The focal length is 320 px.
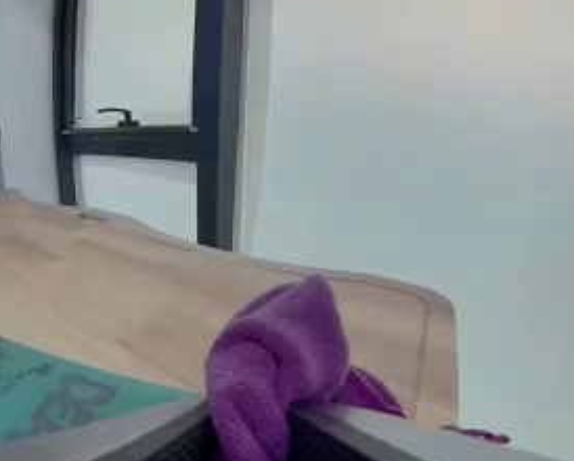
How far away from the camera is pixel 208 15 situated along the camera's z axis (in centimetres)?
71.7

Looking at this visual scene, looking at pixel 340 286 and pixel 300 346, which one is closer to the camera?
pixel 300 346

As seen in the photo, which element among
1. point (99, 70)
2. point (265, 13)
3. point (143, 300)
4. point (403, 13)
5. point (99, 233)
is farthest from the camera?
point (99, 70)

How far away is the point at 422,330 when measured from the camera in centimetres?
31.0

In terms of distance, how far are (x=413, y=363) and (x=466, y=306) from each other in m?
0.544

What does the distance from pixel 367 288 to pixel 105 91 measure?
4.096 feet

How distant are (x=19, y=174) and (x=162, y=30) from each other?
0.854 metres

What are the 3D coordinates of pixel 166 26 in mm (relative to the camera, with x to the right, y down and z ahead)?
(-377, -667, 885)

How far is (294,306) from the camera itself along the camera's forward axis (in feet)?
0.339

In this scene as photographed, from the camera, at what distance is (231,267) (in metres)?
0.424

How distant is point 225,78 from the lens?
2.499 ft

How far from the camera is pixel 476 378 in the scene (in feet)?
2.347

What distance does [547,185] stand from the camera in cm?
56.3

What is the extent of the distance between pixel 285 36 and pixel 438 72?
0.388m

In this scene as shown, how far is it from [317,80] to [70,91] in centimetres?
110.1

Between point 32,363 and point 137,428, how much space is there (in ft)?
0.539

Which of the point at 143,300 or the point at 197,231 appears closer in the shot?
the point at 143,300

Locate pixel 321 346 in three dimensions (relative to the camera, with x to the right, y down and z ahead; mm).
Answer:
(12, 38, 99)

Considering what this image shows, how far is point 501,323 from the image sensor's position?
0.663 metres

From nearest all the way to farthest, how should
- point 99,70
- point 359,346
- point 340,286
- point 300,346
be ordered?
point 300,346
point 359,346
point 340,286
point 99,70

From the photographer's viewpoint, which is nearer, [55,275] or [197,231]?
[55,275]

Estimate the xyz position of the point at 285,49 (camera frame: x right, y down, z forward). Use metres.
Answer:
(0.003, -0.469, 0.761)

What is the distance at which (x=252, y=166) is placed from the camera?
0.894 metres
